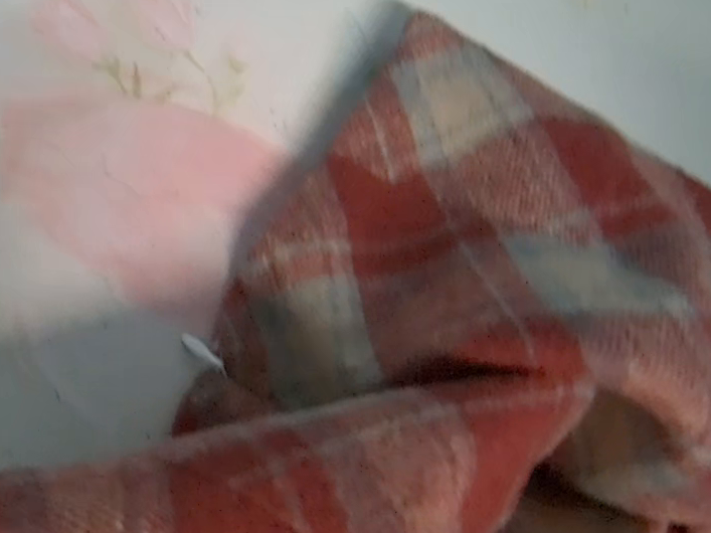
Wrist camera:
(1) If I'm looking through this camera, how far away is point (4, 500)? Report lengths in cm.
Solution: 13.7cm
(2) If I'm looking through this camera, how far away is point (306, 36)? Report lengths in cm.
Solution: 29.7cm
(3) If I'm looking through this camera, how far away is point (518, 394)? Report lengths in cm.
Solution: 20.5cm
(4) If I'm looking through this camera, how far away is point (199, 192)? Report lengths in cm.
Solution: 24.7cm
(5) If I'm looking through this camera, how far away is point (220, 202)? Report lengths in cm.
Solution: 25.2cm
(6) If I'm looking through this camera, how far away is point (399, 248)? Report lengths in cm.
Solution: 25.5cm
